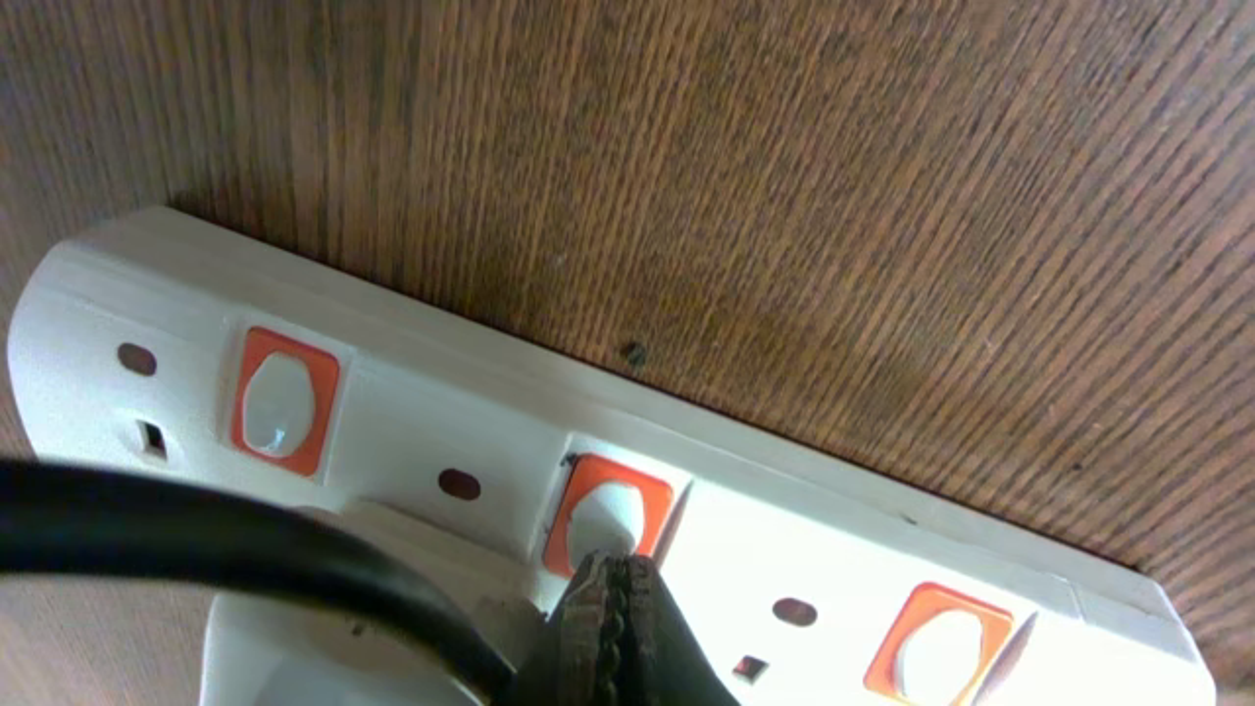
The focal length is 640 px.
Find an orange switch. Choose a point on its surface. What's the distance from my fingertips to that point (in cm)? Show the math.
Where the fingertips would meet: pixel (620, 584), depth: about 9.5 cm
Orange switch: pixel (612, 491), depth: about 9.5 cm
Ahead = object depth - fingertip depth = 9.5 - 9.5 = 0.0 cm
Right of the fingertips: about -0.1 cm
Down from the fingertips: about -1.4 cm
Straight-line distance = sqrt(ahead^2 + right^2 + down^2) = sqrt(0.0^2 + (-0.1)^2 + (-1.4)^2) = 1.4 cm
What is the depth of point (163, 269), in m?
0.098
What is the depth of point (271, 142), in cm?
10.3
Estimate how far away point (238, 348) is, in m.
0.097
